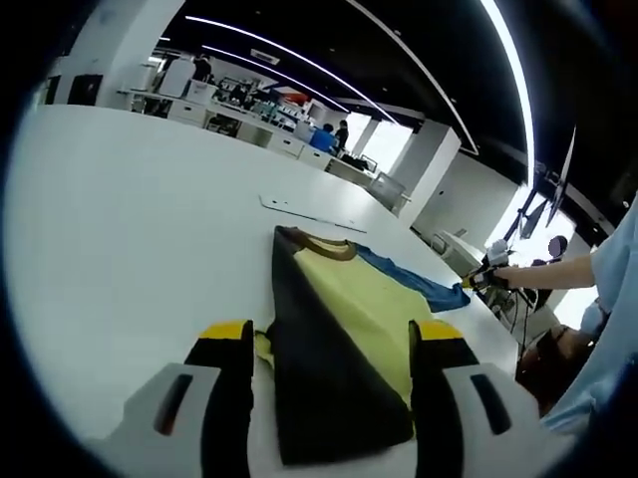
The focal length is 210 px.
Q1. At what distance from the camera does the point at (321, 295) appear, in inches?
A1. 9.3

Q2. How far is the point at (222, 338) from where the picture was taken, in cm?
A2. 8.5

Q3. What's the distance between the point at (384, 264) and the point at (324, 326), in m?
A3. 0.260

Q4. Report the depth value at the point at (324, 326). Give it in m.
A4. 0.189

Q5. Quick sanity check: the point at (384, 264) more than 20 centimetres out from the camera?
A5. Yes.

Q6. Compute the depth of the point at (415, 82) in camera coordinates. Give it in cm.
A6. 288.1

